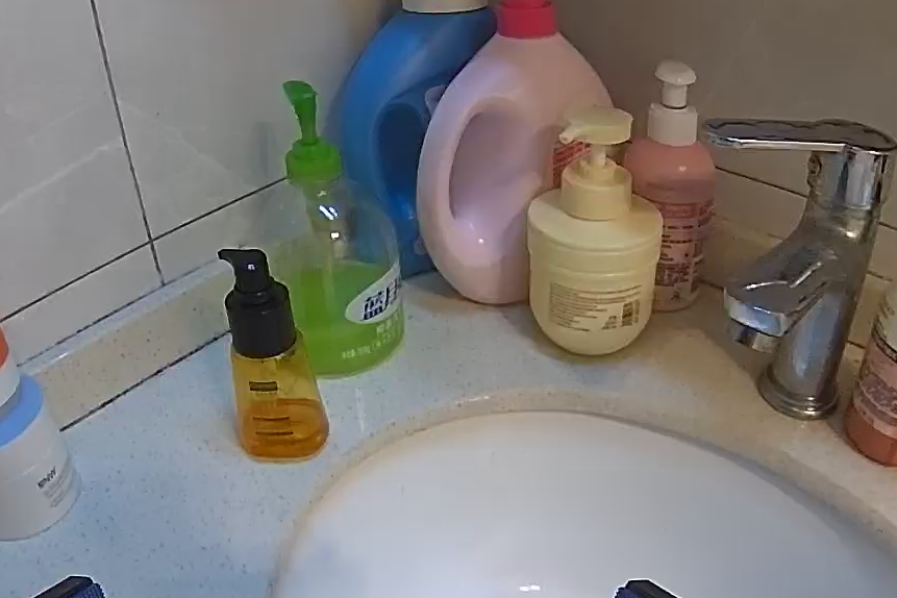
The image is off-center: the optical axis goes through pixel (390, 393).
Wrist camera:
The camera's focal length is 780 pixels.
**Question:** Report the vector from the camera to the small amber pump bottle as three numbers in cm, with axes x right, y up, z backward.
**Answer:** (-4.3, -0.4, -38.5)

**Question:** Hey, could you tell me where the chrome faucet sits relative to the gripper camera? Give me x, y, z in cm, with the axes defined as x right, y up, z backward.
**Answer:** (17.5, 3.9, -28.5)

